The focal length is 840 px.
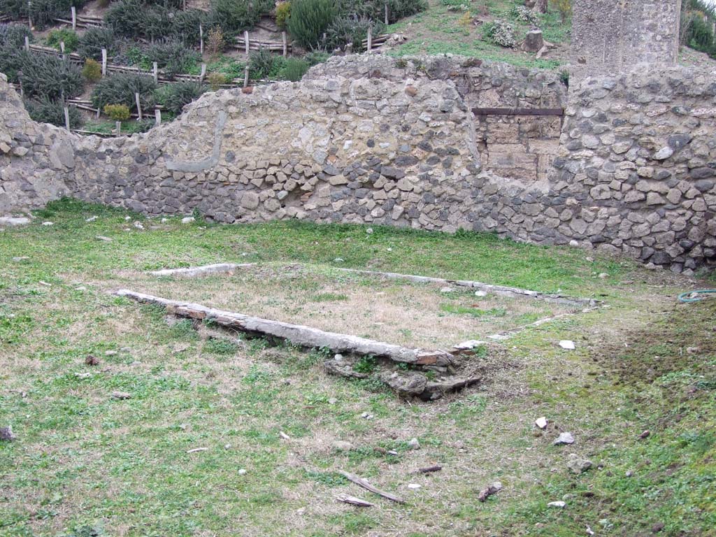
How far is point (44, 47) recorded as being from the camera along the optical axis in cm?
2980

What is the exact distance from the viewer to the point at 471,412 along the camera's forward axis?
540 centimetres

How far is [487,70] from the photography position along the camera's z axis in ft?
53.5

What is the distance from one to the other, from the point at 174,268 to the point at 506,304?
3.81 meters

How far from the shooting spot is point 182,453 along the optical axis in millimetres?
4785

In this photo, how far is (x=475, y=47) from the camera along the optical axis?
90.3ft

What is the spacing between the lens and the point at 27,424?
509 cm

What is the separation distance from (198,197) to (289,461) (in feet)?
28.9

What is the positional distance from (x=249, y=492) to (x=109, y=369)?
217cm

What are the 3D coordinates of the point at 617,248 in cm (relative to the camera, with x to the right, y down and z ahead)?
(332, -25, 1080)

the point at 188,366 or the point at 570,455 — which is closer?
the point at 570,455

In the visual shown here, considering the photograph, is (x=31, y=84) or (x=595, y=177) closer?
(x=595, y=177)

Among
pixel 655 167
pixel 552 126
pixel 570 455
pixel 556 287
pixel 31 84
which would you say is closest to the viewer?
pixel 570 455

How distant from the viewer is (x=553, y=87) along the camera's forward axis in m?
16.3

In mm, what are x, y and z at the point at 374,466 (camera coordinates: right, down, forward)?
(92, 1111, 4730)

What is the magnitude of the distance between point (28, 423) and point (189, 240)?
6436 mm

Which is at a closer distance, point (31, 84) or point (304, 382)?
point (304, 382)

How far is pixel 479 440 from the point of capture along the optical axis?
5020mm

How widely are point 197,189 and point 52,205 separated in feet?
7.29

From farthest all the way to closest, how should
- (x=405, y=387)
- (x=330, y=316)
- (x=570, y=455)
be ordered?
(x=330, y=316) > (x=405, y=387) > (x=570, y=455)

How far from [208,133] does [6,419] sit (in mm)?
8370

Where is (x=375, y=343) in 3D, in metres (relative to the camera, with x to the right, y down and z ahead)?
(0.12, 0.54, 6.12)

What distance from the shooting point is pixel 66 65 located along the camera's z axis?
92.2 feet
